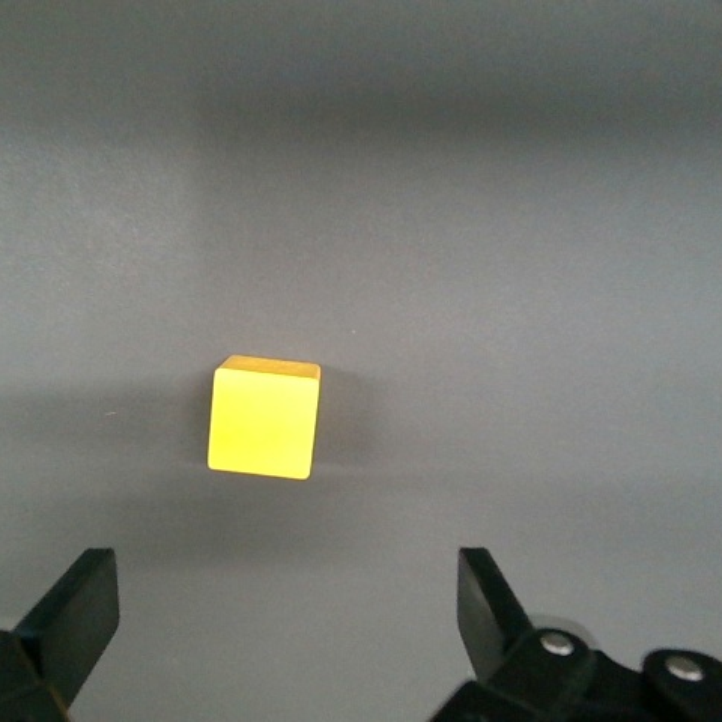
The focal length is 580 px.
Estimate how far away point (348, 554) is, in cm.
33.7
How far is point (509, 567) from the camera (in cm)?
33.8
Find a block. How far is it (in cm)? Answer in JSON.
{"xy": [265, 421], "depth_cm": 27.1}
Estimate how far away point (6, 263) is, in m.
0.315
